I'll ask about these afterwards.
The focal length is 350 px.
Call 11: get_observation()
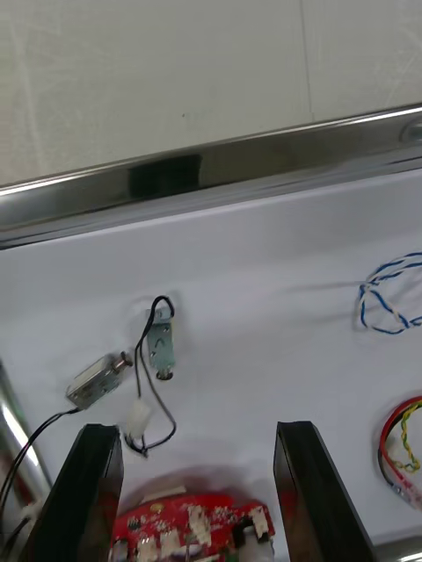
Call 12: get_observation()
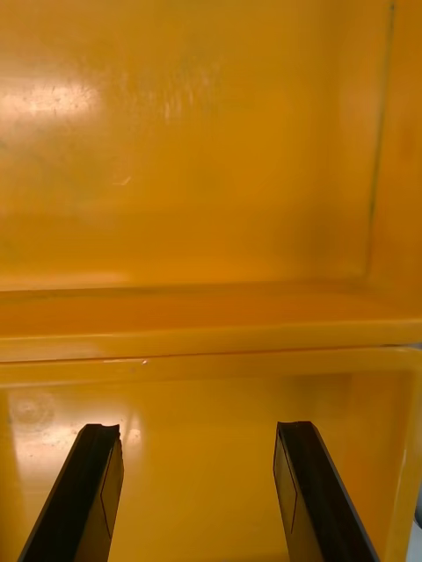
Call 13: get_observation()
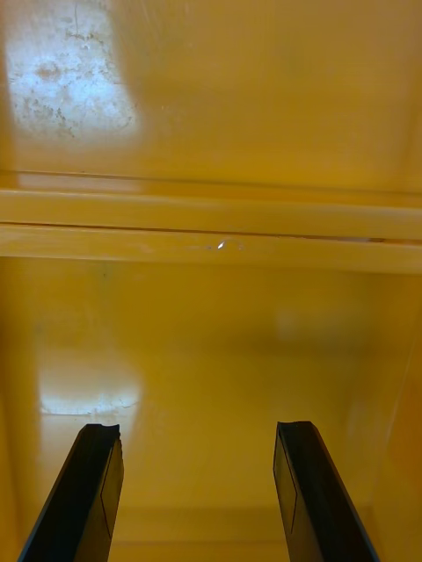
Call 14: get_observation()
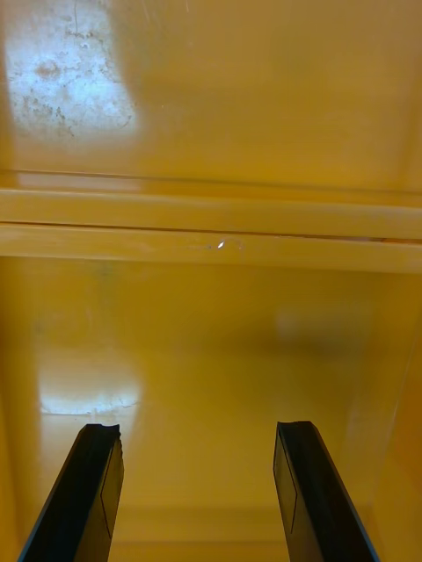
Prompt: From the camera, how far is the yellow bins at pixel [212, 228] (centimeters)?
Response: 15.7

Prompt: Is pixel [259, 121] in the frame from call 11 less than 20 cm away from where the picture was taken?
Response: yes

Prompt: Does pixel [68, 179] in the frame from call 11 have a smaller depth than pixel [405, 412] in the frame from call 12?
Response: yes

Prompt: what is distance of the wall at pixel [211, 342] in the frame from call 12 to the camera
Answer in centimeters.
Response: 18.8

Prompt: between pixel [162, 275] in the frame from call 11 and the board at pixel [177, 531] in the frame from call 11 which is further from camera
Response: board at pixel [177, 531] in the frame from call 11

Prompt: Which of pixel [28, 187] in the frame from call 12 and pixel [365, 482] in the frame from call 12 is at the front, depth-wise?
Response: pixel [28, 187] in the frame from call 12

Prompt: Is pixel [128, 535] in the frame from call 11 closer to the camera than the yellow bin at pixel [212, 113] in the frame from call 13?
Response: yes

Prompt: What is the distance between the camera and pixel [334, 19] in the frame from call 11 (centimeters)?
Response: 11.6

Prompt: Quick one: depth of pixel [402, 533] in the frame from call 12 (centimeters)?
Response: 23.3

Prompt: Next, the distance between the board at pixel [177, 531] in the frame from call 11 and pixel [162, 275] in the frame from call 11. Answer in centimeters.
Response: 12.2

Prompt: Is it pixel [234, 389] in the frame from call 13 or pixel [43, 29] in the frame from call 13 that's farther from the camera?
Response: pixel [234, 389] in the frame from call 13

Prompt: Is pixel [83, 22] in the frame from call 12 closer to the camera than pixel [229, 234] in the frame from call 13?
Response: no

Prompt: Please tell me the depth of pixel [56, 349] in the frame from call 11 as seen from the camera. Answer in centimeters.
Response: 13.8

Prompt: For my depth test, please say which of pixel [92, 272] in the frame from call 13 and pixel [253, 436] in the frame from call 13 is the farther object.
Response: pixel [253, 436] in the frame from call 13

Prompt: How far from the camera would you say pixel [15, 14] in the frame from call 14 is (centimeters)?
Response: 18.2

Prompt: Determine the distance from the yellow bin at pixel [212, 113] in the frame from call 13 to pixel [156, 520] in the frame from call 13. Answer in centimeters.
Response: 32.1

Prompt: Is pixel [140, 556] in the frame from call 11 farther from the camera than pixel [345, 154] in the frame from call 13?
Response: no

